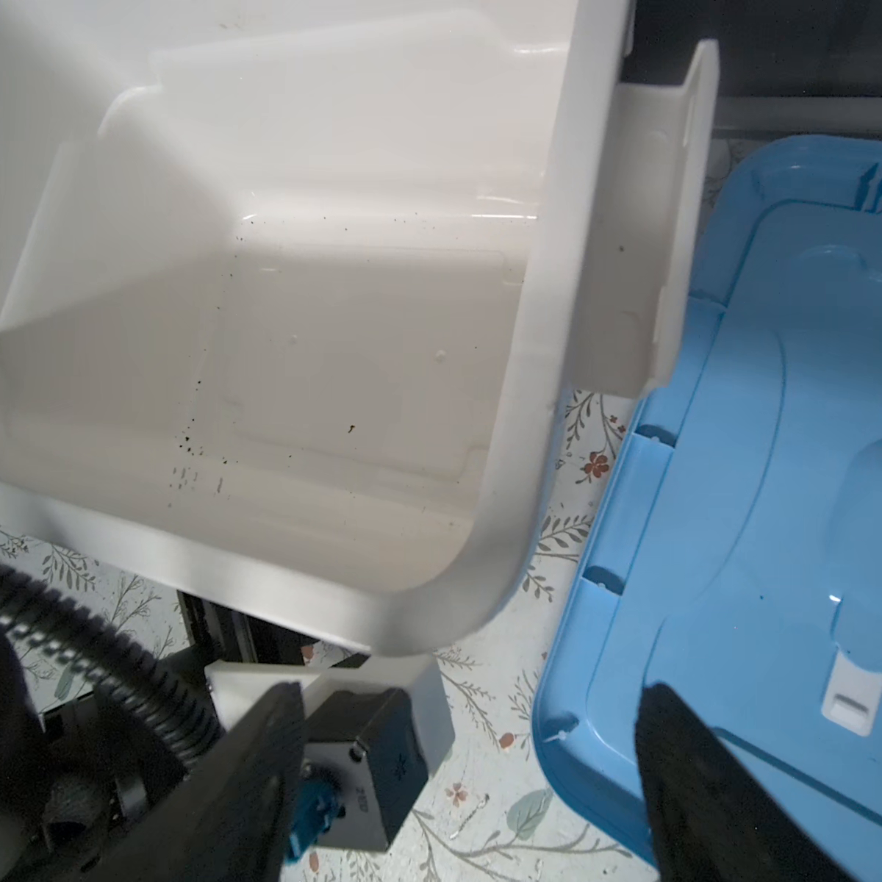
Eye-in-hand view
Operator: Is nudging the lid to the left in the camera frame the way to close the gap between it and the gripper?
A: no
B: yes
Robot: B
Operator: Suppose two grippers wait at opposite side edges of the image. Which one, left or right, has the shorter reach to the lid?
A: left
B: right
Robot: B
